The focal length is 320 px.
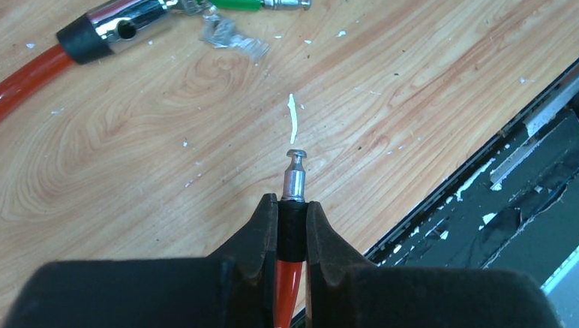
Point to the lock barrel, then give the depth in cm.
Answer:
[117,30], 18.0 cm

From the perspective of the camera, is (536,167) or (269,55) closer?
(269,55)

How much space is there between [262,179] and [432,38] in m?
0.17

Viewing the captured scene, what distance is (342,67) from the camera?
23.1 cm

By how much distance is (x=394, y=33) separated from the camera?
9.44 inches

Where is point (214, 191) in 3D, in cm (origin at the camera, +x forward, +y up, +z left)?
(21.2, -1.8, 4.9)

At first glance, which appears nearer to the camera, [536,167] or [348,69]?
[348,69]

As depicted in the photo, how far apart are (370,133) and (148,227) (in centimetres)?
16.3

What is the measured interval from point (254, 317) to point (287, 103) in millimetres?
182

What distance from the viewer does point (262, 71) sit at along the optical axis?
0.22 metres

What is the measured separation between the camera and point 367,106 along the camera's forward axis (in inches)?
9.27

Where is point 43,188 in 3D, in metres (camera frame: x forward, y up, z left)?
(0.191, -0.014, 0.145)

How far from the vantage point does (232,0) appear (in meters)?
0.20

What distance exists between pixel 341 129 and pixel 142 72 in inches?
5.33

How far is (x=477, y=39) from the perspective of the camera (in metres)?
0.26

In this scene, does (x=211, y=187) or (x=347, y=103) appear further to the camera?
(x=347, y=103)

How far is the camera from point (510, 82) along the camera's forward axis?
26.4cm

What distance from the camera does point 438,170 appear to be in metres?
0.25
